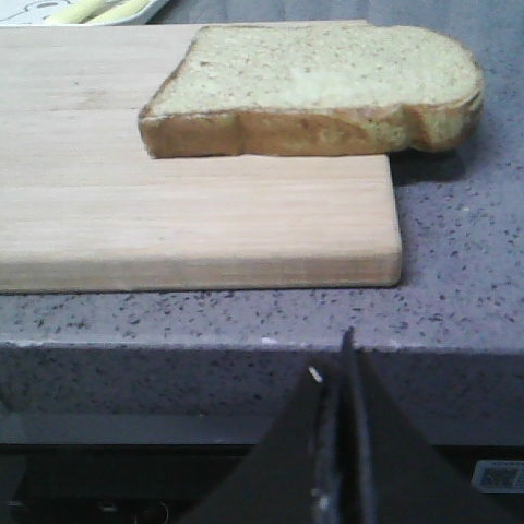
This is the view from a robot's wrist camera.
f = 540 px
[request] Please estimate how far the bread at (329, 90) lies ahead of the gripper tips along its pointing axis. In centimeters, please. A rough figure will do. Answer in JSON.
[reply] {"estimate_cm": 14}
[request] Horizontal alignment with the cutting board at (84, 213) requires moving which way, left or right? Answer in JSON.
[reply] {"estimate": "left"}
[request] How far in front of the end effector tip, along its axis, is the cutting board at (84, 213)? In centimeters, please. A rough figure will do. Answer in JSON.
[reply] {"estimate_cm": 9}
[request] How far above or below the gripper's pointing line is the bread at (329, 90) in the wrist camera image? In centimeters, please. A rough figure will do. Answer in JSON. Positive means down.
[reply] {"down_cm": -5}
